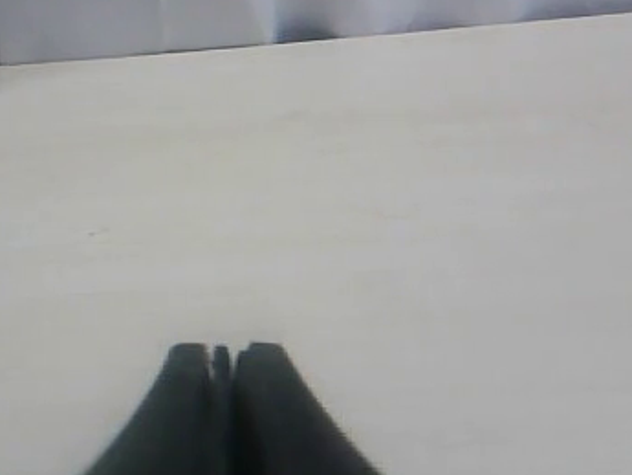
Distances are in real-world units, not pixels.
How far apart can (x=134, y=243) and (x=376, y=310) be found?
0.459 feet

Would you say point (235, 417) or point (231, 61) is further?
point (231, 61)

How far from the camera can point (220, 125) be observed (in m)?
0.574

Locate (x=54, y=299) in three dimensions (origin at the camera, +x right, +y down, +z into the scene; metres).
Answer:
(-0.130, 0.031, 0.439)

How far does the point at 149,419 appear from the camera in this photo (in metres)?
0.093

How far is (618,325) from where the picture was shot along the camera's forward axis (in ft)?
1.316

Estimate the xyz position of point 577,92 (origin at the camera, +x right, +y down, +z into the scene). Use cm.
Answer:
(16.3, -9.1, 58.2)

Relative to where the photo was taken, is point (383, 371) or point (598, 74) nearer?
point (383, 371)

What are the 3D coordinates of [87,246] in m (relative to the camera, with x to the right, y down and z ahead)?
(-0.122, 0.005, 0.474)

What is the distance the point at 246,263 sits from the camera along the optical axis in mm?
454

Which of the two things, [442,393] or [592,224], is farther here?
[592,224]

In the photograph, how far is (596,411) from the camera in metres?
0.360

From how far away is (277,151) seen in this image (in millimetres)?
544

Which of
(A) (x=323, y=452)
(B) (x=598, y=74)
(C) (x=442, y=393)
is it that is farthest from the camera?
(B) (x=598, y=74)

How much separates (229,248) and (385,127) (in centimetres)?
14.8

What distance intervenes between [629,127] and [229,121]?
23.9 centimetres

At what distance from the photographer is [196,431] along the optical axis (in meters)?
0.093

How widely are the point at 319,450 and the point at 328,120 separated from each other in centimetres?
49.0

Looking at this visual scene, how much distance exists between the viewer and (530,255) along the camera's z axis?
44.6cm

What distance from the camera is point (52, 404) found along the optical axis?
0.380 m

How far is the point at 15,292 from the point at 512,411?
0.802 feet

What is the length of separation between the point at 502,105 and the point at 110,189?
9.76 inches

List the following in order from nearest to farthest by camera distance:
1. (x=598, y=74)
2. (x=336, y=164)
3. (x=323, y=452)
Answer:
(x=323, y=452) < (x=336, y=164) < (x=598, y=74)
